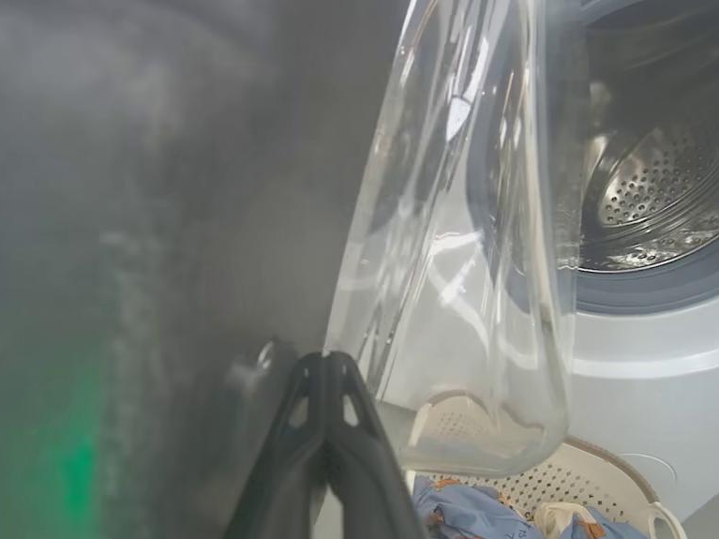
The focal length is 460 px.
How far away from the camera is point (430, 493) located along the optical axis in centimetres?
54.6

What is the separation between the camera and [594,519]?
1.768ft

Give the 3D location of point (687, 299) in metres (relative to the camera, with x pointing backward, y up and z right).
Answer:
(-0.505, -0.033, 0.356)

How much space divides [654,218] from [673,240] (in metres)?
0.031

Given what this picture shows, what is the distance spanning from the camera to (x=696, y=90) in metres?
0.432

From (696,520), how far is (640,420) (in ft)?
0.881

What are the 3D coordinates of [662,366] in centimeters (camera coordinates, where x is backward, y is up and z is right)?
(-53.9, -11.4, 35.5)

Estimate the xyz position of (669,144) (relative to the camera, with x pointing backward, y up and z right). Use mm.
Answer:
(-465, 120, 301)

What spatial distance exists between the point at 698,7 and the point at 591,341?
34.3 cm

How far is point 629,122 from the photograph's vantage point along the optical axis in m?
0.466

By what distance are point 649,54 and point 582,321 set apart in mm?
278

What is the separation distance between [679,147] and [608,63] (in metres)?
0.110

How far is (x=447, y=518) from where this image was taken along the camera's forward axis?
0.519 metres

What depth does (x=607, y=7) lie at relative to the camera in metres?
0.413

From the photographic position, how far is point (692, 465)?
22.90 inches

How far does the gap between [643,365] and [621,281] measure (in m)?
0.110

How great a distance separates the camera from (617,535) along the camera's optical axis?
495mm

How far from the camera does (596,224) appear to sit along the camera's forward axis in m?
0.525
